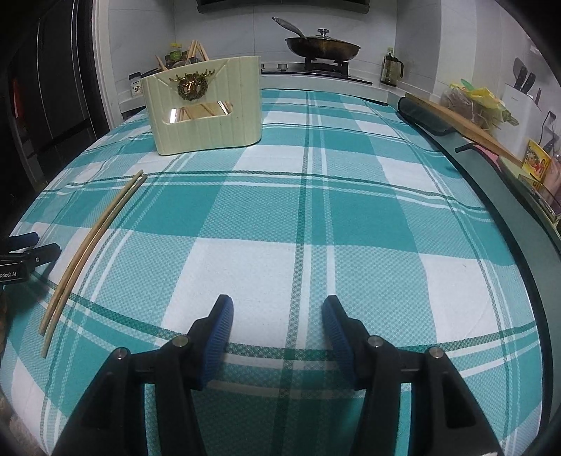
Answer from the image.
Range to pixel x=112, y=216?
176 millimeters

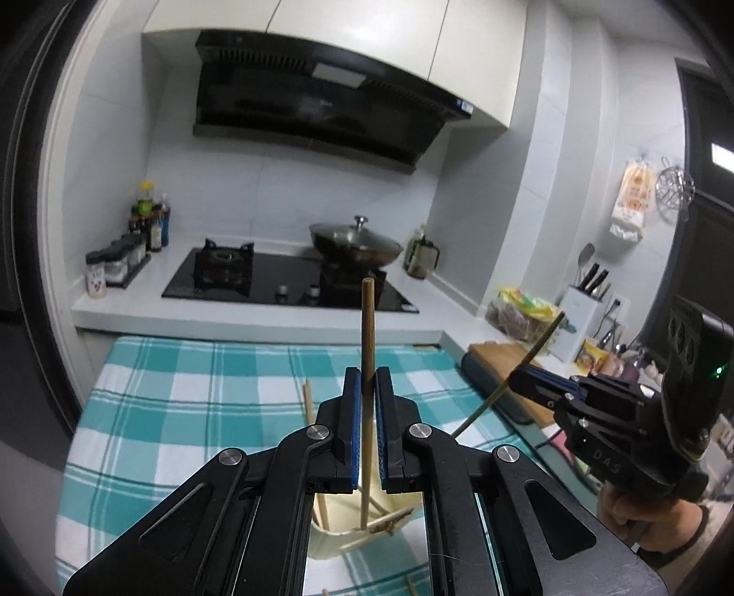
Range to pixel x=498, y=429?
547 millimeters

